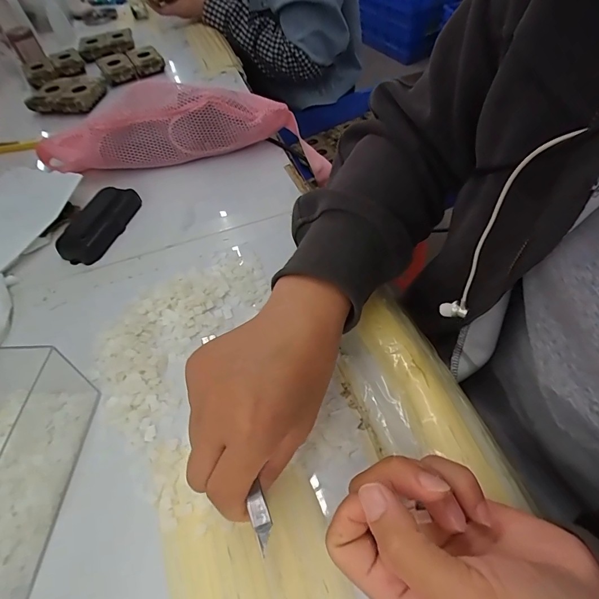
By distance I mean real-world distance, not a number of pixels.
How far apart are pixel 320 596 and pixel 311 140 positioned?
33.11 inches

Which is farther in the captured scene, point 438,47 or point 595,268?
point 438,47

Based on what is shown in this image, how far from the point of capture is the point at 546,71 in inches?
8.25

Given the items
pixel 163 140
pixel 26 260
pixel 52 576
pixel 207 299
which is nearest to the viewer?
pixel 52 576

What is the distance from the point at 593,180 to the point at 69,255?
0.45 meters

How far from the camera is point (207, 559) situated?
9.52 inches

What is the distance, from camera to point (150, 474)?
0.28 metres

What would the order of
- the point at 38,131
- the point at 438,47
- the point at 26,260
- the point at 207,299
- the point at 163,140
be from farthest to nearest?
the point at 38,131, the point at 163,140, the point at 26,260, the point at 207,299, the point at 438,47

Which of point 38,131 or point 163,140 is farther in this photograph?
point 38,131

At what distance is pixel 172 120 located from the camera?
454mm

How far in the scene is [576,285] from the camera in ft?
0.73

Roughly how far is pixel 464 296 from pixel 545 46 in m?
0.16

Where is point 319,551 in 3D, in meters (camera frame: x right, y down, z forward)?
(0.013, 0.159, 0.242)

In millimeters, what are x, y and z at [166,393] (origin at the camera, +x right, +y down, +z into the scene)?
(-108, 77, 310)

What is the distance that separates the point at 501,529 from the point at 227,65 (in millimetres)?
741

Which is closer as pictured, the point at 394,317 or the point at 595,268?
the point at 595,268

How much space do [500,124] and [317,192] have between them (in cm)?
13.3

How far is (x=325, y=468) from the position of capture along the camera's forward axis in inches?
10.59

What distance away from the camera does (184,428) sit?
0.29 metres

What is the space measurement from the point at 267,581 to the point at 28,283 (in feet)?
1.18

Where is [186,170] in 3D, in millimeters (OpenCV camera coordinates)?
(-149, -170, 506)

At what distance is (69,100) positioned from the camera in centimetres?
58.0

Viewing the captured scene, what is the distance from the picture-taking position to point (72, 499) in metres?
0.27
